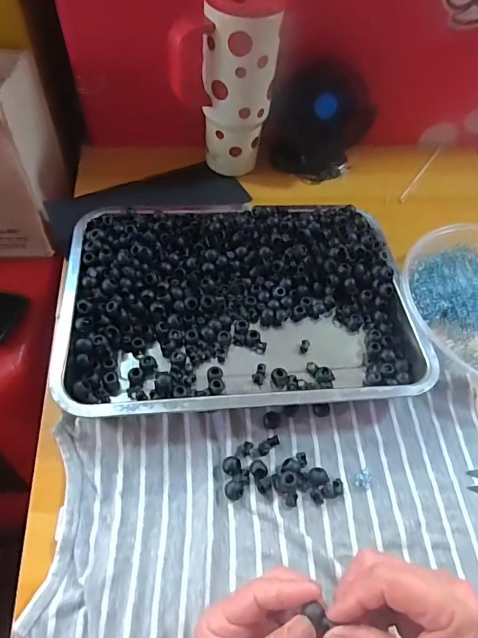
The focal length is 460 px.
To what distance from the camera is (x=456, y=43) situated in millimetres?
579

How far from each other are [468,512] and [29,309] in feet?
1.675

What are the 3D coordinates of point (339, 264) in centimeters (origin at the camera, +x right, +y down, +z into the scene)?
(11.0, -5.9, 50.0)

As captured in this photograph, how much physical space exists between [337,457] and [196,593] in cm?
15.7

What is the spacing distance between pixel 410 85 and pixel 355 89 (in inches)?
4.18

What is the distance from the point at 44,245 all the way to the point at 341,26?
18.17 inches

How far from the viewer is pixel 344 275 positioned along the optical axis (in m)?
0.498

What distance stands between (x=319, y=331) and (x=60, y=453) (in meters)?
0.277

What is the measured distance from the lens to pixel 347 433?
1.398 feet

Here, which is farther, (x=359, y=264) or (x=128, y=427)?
(x=359, y=264)

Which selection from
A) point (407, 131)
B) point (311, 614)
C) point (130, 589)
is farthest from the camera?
point (407, 131)

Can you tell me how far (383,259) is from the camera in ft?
1.633

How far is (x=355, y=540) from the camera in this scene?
1.237ft

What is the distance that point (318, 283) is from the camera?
50.4 centimetres

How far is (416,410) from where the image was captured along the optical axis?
17.41 inches

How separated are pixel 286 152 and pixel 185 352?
335mm

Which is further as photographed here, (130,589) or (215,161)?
(215,161)

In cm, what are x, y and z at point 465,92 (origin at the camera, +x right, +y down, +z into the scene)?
(32.3, -32.1, 64.2)

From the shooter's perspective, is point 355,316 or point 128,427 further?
point 355,316

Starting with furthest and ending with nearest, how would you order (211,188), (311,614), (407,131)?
(407,131) → (211,188) → (311,614)

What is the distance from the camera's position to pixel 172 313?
18.36 inches

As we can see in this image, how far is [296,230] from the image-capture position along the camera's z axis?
20.08 inches

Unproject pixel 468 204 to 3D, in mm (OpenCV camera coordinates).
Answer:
(336, -167, 667)
